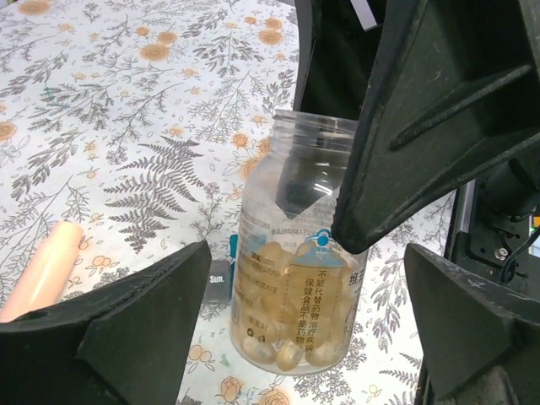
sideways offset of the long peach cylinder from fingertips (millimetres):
left: 226
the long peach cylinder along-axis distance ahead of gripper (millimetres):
55
